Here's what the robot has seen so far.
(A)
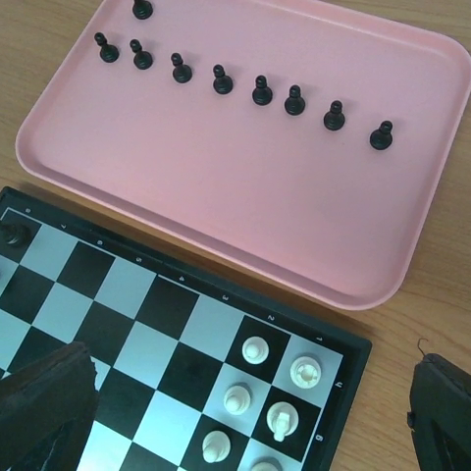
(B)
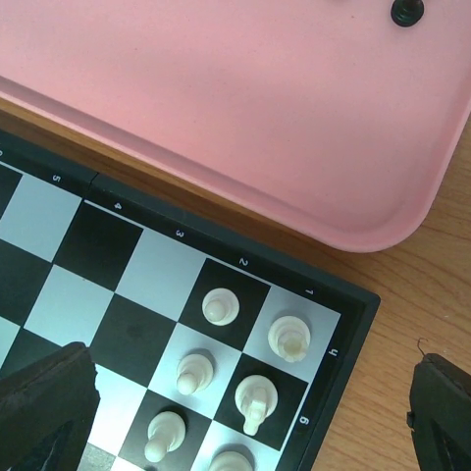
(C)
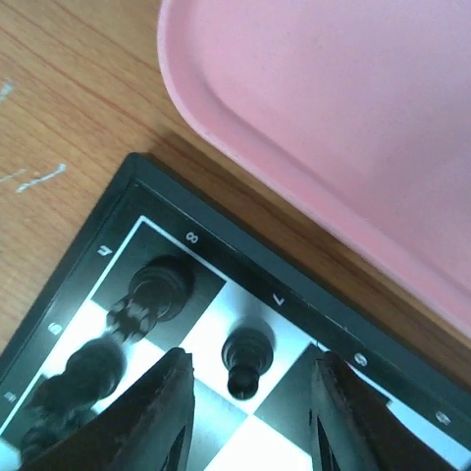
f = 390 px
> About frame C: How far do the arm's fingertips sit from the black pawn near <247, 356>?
0.015 m
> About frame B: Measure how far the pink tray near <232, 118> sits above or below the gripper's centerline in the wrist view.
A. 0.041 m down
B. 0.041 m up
B. 0.041 m up
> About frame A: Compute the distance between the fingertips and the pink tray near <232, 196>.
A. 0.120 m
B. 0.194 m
B. 0.194 m
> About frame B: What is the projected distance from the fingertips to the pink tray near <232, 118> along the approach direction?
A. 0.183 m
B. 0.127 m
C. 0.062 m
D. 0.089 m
B. 0.127 m
